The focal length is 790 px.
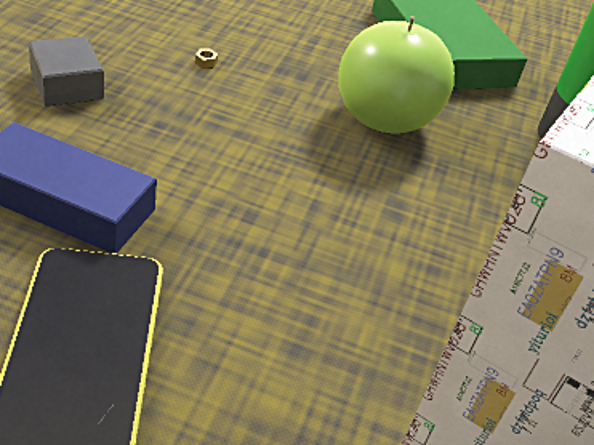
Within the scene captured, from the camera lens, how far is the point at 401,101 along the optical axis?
55.6cm

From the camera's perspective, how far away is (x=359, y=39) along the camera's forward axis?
57.2cm

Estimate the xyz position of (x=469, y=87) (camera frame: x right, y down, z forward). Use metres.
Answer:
(0.143, -0.113, 0.669)

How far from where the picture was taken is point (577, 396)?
0.948ft

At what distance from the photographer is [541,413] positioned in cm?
30.2

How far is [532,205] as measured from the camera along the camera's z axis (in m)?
0.26

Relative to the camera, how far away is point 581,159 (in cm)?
24.3

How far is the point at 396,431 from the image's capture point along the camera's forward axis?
0.41 meters

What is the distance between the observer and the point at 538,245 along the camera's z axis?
0.872 ft

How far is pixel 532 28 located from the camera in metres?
0.77

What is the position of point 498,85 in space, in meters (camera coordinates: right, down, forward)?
(0.169, -0.115, 0.677)

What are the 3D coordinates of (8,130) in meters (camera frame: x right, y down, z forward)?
(-0.183, -0.058, 0.491)
